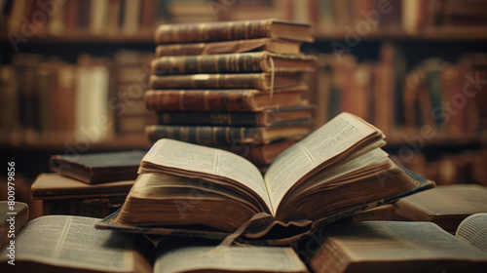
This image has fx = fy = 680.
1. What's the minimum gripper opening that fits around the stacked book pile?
approximately 0.19 m
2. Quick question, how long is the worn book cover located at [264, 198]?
approximately 0.33 m
